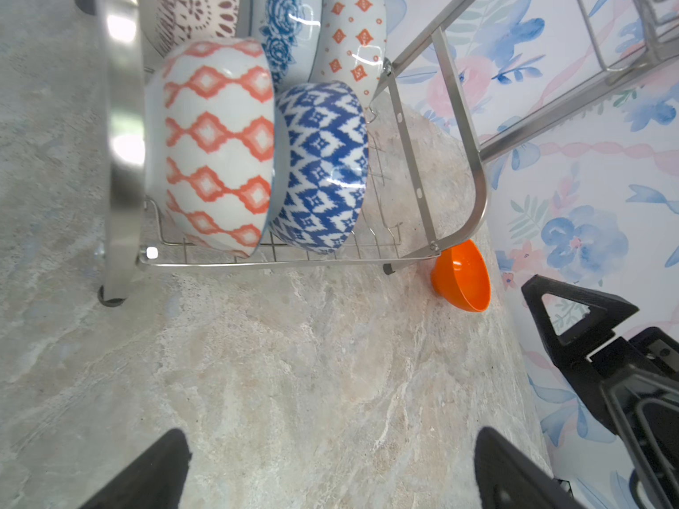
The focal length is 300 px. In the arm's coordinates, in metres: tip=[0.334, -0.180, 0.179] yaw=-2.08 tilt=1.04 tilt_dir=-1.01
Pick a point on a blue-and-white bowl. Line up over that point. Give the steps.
Blue-and-white bowl: at (313, 224)
Spot straight below the gripper: (187, 418)
Gap right in the image ≈ 0.028 m
Gap up in the image ≈ 0.108 m
Image right, in the arm's axes = (cos(yaw), sin(yaw)) = (cos(-2.08), sin(-2.08)) = (-0.487, -0.873)
Image up, in the arm's axes = (-sin(yaw), cos(yaw)) = (0.873, -0.487)
Move = gap right × image right + gap up × image up = 0.028 × (-0.487, -0.873) + 0.108 × (0.873, -0.487) = (0.081, -0.077) m
Target = tip + move = (0.334, -0.180) + (0.081, -0.077) = (0.415, -0.257) m
Distance to move = √(0.081² + (-0.077)²) = 0.112 m
Lined up already (within 0.02 m)? 0.112 ≥ 0.02, so no
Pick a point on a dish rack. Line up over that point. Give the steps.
Dish rack: at (127, 205)
Spot straight below the gripper: (187, 418)
Gap right in the image ≈ -0.067 m
Gap up in the image ≈ 0.073 m
Image right, in the arm's axes = (cos(yaw), sin(yaw)) = (cos(-2.08), sin(-2.08)) = (-0.487, -0.873)
Image up, in the arm's axes = (-sin(yaw), cos(yaw)) = (0.873, -0.487)
Move = gap right × image right + gap up × image up = -0.067 × (-0.487, -0.873) + 0.073 × (0.873, -0.487) = (0.096, 0.023) m
Target = tip + move = (0.334, -0.180) + (0.096, 0.023) = (0.430, -0.157) m
Distance to move = √(0.096² + 0.023²) = 0.099 m
Lined up already (within 0.02 m)? 0.099 ≥ 0.02, so no
